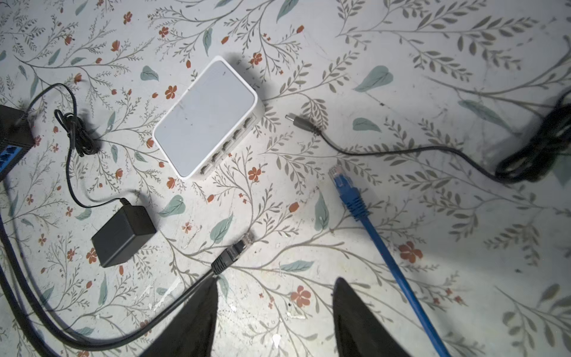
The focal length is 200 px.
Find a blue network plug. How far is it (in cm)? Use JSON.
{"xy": [341, 182], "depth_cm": 15.9}
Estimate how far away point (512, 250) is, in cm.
13.4
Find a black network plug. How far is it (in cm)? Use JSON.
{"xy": [238, 245], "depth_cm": 18.0}
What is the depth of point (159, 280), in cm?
20.5
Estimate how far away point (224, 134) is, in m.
0.184
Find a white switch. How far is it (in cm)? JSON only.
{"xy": [205, 119], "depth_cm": 19.2}
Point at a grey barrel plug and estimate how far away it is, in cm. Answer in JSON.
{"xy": [298, 120], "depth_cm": 18.0}
